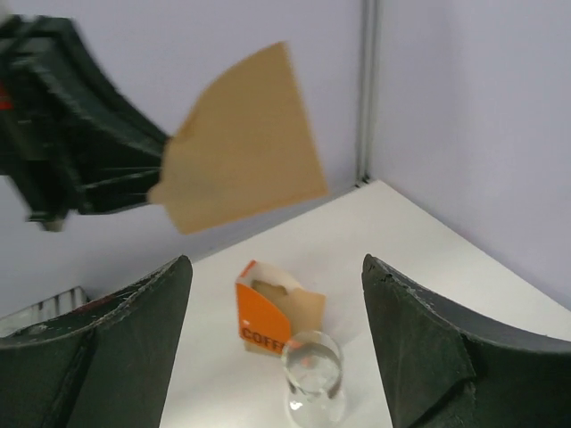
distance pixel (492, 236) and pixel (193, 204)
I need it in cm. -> Roughly 63.4 centimetres in a straight line.
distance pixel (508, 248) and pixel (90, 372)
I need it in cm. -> Roughly 73.7 centimetres in a straight line.
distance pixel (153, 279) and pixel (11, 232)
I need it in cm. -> Roughly 65.5 centimetres in a straight line.
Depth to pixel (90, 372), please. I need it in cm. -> Pixel (90, 372) sits about 6.9 centimetres away.
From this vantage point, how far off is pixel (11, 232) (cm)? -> The camera is 60.1 centimetres from pixel (11, 232).
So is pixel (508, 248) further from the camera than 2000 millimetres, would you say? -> no
